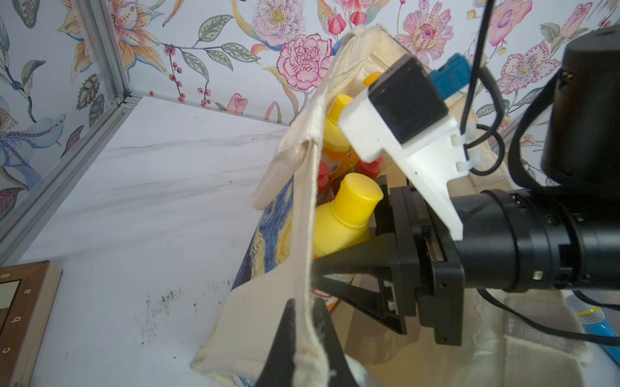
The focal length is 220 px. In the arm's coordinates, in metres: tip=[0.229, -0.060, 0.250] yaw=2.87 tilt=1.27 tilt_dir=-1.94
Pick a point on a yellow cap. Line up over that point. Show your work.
Yellow cap: at (349, 214)
Where the gripper would land: (247, 379)
Offset right in the picture ≈ 0.028 m
Offset up in the picture ≈ 0.056 m
Picture right, in the arm's axes = (cos(yaw), sin(yaw)) = (cos(2.87), sin(2.87)) = (-0.963, 0.268)
Picture up, in the arm's axes = (-sin(yaw), cos(yaw)) = (-0.268, -0.963)
Move = offset right · picture right + offset up · picture up = 0.028 · (-0.963, 0.268) + 0.056 · (-0.268, -0.963) = (-0.042, -0.046) m
Target = tip + move = (0.229, -0.060) + (-0.042, -0.046) = (0.187, -0.106) m
Length of the move = √((-0.042)² + (-0.046)²) = 0.062 m
Lined up already (within 0.02 m)? 0.062 ≥ 0.02, so no
